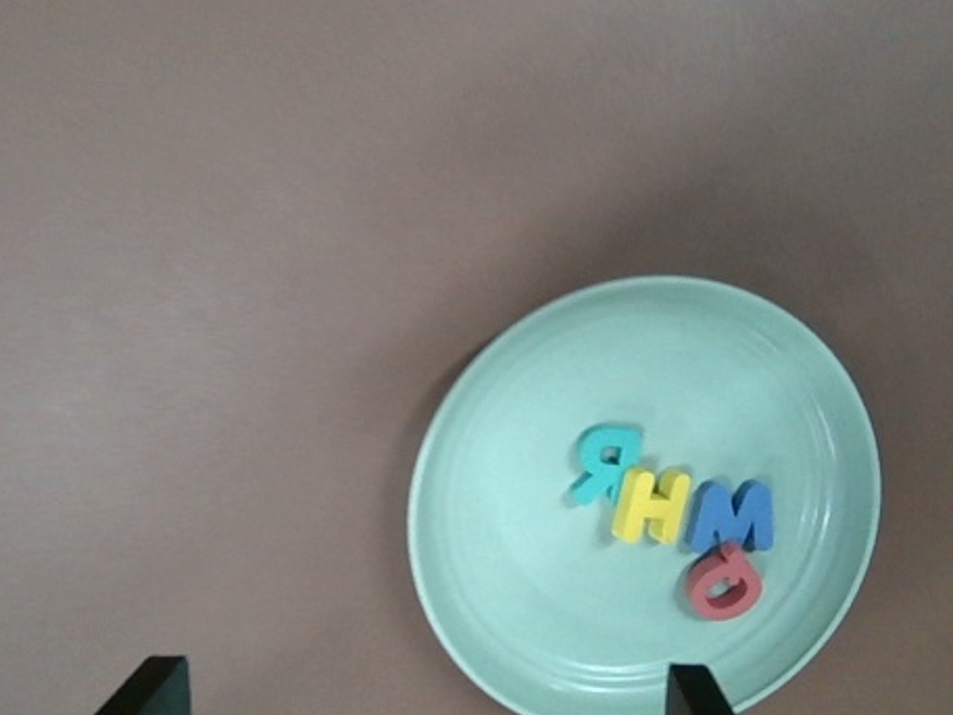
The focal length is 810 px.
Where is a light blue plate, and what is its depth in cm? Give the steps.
Position in the image: (561, 618)
Endpoints: (409, 507), (878, 507)
Size in pixels = 878 - 409 = 469 px
Actual size ~ 19.9 cm
Depth = focal length * actual size / size in pixels = 810 * 19.9 / 469 = 34.4 cm
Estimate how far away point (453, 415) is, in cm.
32.4
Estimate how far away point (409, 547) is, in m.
0.320
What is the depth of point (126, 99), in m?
0.303
